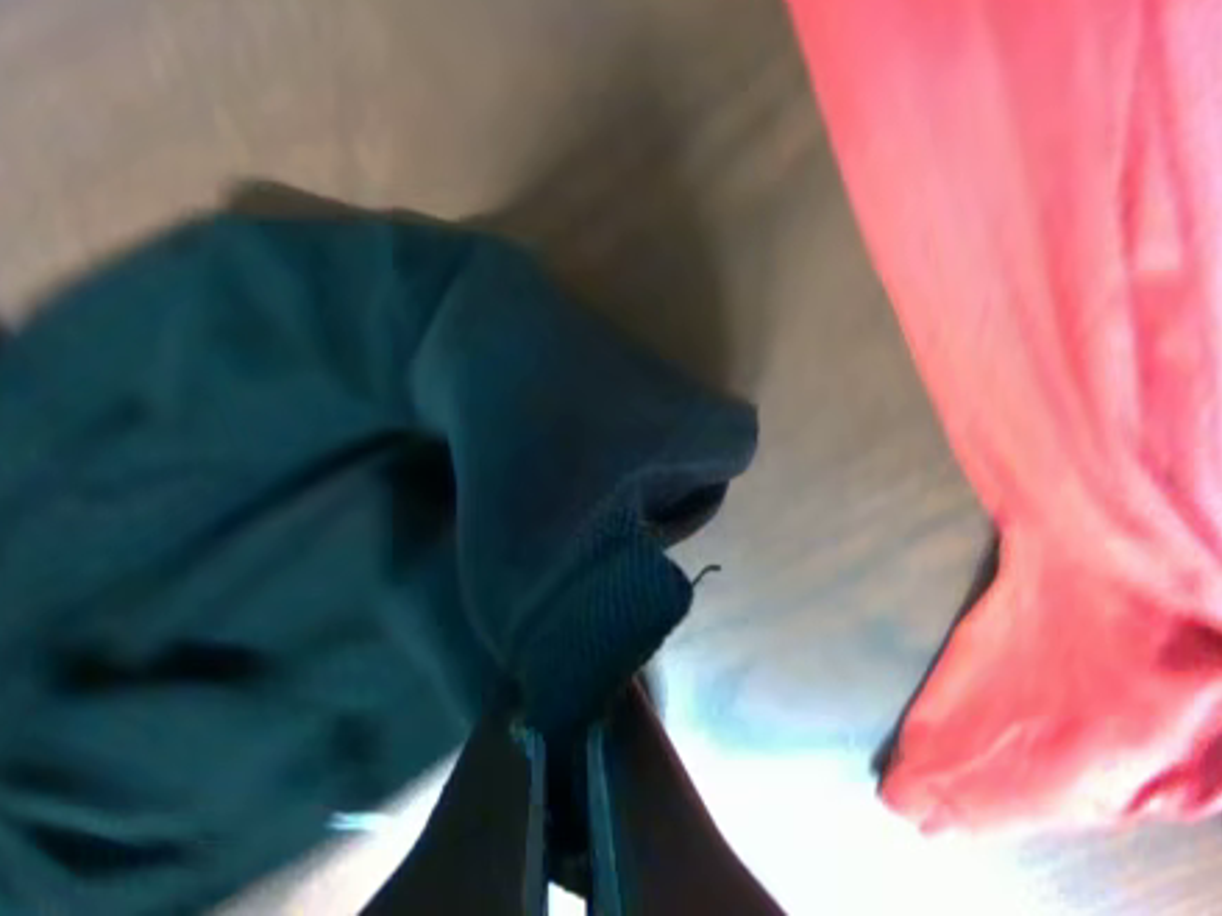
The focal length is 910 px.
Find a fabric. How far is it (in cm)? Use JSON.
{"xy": [246, 522], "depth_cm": 42.0}
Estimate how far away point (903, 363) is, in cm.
36.5
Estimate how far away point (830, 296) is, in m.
0.37
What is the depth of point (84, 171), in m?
0.43
